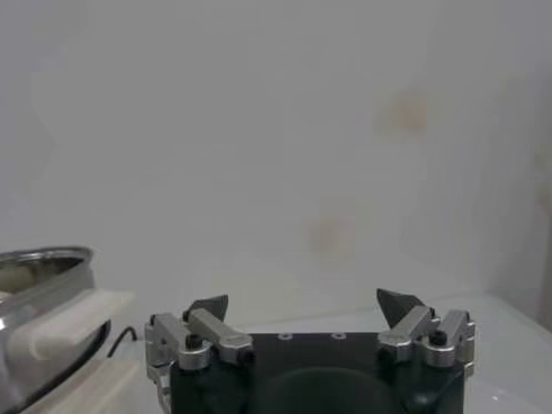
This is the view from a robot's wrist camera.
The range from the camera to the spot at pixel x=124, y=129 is 59 cm.
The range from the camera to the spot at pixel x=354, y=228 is 62 cm.
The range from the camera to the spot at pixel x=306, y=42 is 57 cm.
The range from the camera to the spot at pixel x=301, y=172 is 60 cm.
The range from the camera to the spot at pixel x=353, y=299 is 63 cm.
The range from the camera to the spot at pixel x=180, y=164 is 60 cm.
